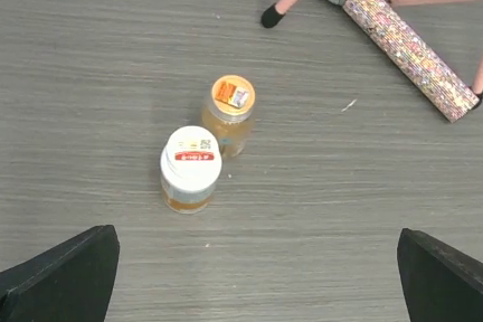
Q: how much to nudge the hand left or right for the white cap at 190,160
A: left 0.053 metres
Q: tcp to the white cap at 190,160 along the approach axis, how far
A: 0.163 metres
